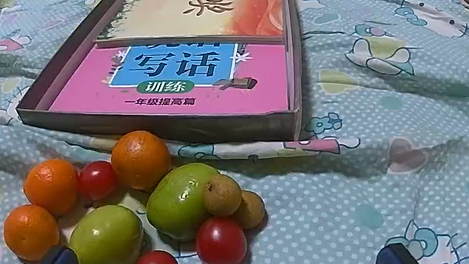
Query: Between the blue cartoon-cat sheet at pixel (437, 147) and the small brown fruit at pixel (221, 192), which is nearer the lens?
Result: the small brown fruit
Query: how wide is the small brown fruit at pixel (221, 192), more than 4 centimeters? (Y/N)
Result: N
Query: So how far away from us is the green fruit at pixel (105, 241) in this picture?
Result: ~19.7 centimeters
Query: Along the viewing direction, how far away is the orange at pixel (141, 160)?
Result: ~22.5 centimeters
